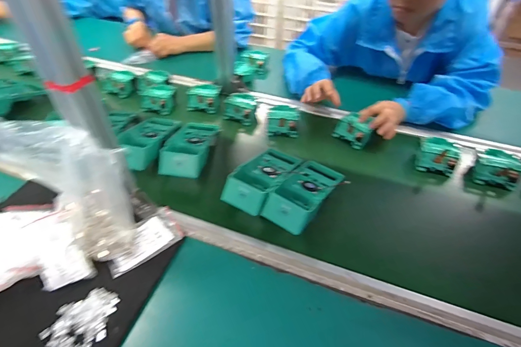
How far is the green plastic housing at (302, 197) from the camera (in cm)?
57.6
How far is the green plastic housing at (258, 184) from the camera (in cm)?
60.8
